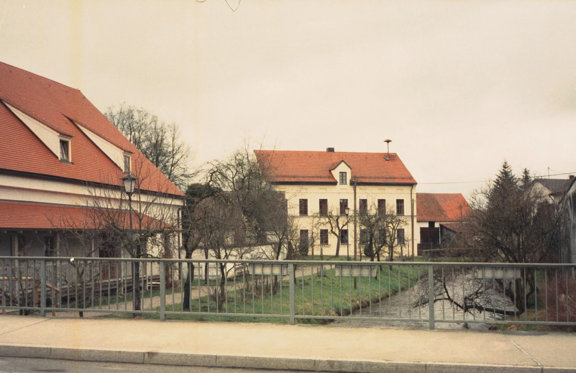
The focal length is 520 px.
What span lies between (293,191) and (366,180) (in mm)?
8582

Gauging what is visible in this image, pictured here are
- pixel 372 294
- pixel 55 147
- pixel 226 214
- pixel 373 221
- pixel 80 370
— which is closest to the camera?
pixel 80 370

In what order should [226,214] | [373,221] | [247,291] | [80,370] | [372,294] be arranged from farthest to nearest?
[373,221] → [372,294] → [226,214] → [247,291] → [80,370]

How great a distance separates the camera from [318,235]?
2143 inches

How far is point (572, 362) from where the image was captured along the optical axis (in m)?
6.62

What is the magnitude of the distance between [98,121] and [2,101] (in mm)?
8578

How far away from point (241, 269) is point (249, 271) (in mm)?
1240

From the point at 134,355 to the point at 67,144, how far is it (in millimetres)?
21979

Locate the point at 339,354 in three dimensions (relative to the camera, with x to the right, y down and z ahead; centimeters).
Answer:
(69, 226, 704)

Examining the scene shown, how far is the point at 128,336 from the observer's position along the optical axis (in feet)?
27.0

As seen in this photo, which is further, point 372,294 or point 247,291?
point 372,294

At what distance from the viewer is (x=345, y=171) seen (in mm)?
60094

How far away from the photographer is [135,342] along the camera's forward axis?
777 centimetres

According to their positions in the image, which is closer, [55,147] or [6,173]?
[6,173]

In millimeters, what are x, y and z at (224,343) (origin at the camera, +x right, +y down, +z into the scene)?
(-943, 2319, 7742)

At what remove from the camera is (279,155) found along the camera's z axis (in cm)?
6097

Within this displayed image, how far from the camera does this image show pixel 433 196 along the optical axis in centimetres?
6856

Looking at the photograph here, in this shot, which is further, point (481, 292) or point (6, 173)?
point (6, 173)

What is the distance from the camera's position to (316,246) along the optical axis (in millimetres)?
55031

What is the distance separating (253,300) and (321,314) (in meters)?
5.04

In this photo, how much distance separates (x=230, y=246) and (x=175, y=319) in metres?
7.19

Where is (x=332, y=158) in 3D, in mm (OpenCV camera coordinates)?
(5288, -3391, 62438)

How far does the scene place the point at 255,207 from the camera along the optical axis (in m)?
25.6
